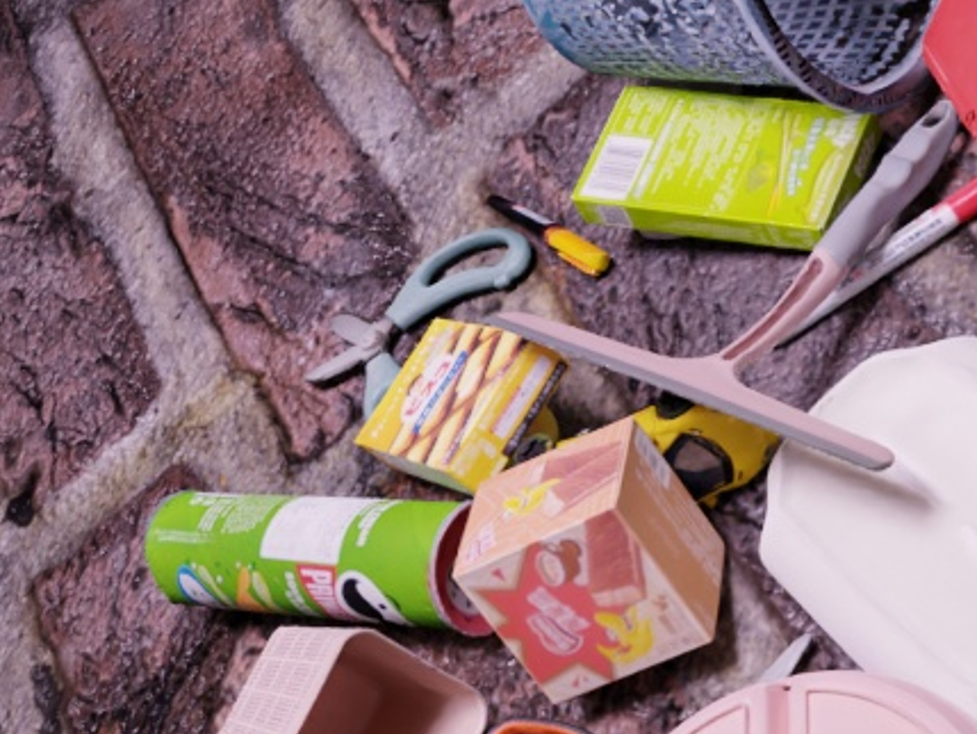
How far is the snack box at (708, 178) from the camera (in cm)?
115.6
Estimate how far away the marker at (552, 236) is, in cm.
124.8
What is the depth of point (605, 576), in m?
0.983
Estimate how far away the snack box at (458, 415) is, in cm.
114.0
